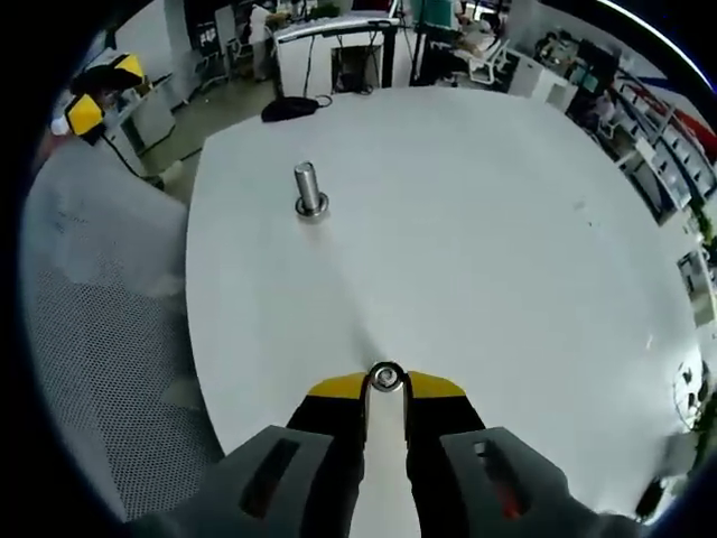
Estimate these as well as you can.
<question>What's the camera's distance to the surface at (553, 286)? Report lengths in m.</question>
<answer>0.228 m</answer>
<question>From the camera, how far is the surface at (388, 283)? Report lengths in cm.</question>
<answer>22.0 cm</answer>
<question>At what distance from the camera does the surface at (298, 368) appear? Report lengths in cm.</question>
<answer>18.1 cm</answer>
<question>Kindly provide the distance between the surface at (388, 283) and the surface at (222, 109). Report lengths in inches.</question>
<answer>128.3 in</answer>
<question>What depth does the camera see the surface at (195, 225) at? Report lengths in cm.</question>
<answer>24.3 cm</answer>
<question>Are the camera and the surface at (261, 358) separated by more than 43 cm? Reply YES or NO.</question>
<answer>NO</answer>
